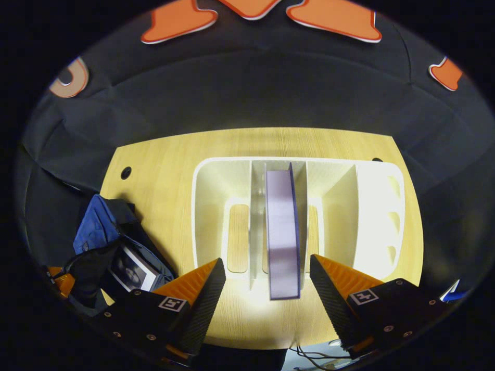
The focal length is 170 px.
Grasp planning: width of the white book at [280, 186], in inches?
around 1.1 in
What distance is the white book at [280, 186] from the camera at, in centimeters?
around 16.4 cm
